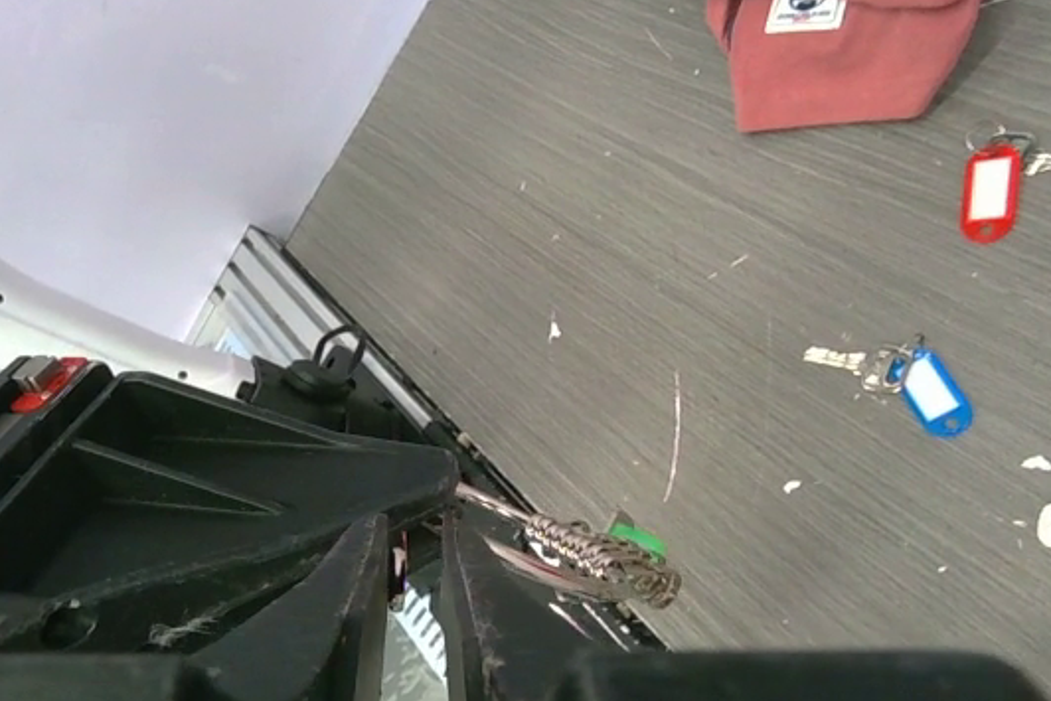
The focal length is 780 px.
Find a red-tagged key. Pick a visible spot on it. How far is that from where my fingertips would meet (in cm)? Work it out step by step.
Where the fingertips would meet: at (412, 534), depth ≈ 14.9 cm
Red-tagged key: at (994, 170), depth ≈ 37.7 cm
Forward = object depth - fingertip depth = 37.7 - 14.9 = 22.8 cm
Right of the fingertips ≈ 28.3 cm
Down from the fingertips ≈ -15.1 cm
Straight-line distance = √(forward² + right² + down²) = √(22.8² + 28.3² + (-15.1)²) = 39.4 cm
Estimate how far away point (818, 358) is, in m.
0.42
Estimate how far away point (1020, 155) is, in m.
0.37
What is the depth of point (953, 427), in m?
0.37
